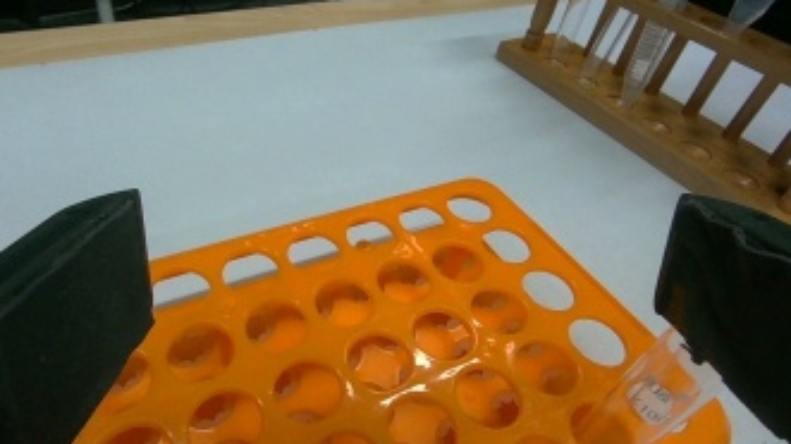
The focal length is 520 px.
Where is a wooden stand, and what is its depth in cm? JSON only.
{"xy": [696, 149], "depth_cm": 32.8}
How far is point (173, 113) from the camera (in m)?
0.31
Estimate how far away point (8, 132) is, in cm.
28.3
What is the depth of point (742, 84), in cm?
43.9
